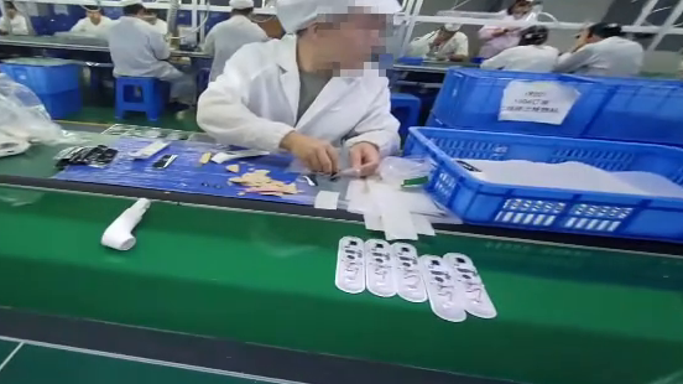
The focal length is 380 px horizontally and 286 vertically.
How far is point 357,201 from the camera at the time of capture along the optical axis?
700 millimetres

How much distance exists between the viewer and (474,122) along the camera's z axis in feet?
5.96

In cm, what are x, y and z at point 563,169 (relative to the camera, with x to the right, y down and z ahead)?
(48.6, -6.6, 105.4)

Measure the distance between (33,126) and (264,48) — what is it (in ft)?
1.97

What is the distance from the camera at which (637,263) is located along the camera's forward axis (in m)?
0.79

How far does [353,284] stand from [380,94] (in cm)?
73.9

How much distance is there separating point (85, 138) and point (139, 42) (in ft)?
7.75

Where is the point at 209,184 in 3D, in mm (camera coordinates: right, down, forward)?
(-242, -19, 671)

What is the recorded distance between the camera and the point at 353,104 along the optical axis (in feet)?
3.34

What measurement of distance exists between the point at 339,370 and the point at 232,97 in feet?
2.37

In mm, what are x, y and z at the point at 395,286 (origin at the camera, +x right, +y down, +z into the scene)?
(61, 154, 503)

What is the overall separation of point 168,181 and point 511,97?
157.6 cm

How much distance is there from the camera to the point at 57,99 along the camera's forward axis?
94.71 inches

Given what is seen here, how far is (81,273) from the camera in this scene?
1.282 ft

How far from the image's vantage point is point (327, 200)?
67.0cm

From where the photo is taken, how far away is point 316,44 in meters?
0.83

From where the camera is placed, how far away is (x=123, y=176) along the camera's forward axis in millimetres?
646
